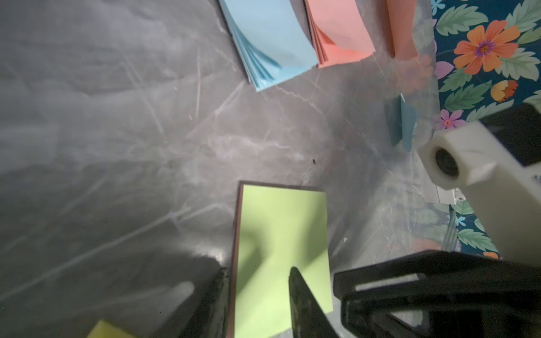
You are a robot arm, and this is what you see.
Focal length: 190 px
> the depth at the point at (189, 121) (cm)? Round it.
Estimated at 8 cm.
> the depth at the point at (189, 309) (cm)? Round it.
Estimated at 8 cm.
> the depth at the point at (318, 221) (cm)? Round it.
Estimated at 14 cm.
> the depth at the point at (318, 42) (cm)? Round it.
Estimated at 14 cm.
